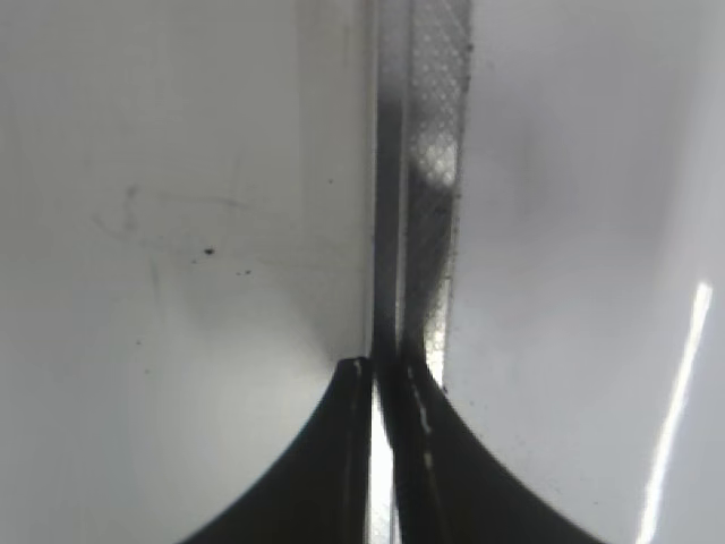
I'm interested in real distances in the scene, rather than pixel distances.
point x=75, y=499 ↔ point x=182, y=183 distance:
88 mm.
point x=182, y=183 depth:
115 mm.
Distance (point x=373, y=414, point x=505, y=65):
81 mm.
